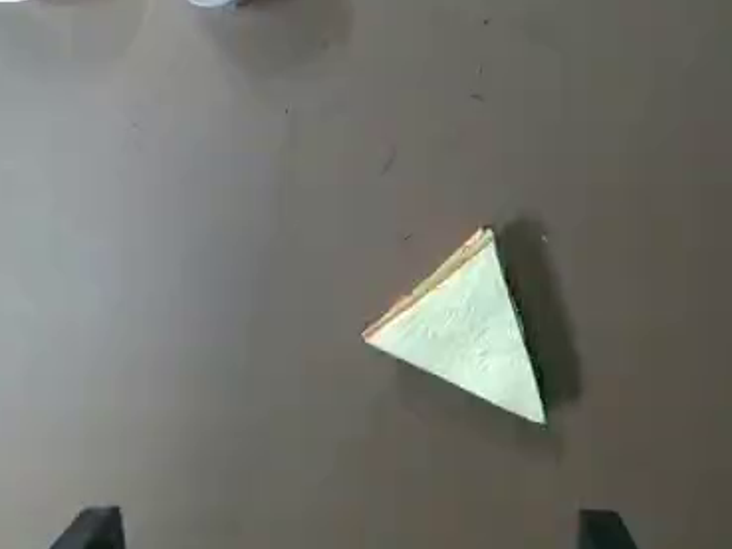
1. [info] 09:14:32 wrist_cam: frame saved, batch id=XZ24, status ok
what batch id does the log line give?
XZ24
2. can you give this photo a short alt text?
pale triangular item on a plain grey-brown surface
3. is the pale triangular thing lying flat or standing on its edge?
lying flat
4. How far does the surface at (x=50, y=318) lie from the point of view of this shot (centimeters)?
60.6 cm
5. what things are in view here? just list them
a sandwich-like triangle, two dark gripper tips, part of a pale object at the top edge, a grey-brown surface
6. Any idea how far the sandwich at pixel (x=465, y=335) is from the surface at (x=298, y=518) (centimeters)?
21.0 cm
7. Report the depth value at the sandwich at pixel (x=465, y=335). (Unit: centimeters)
54.7 cm
